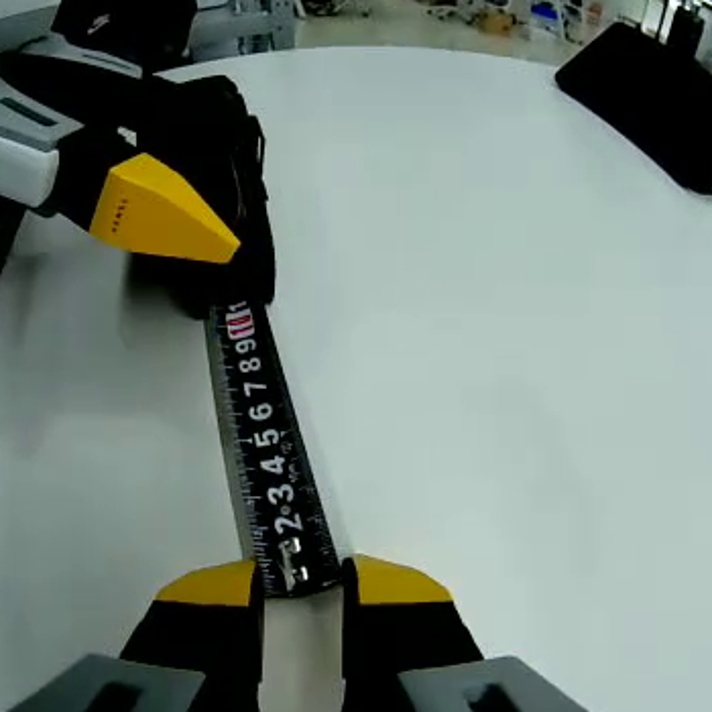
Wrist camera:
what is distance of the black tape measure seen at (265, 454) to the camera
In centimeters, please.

13.1 cm.

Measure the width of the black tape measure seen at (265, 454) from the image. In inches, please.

1.0 in.

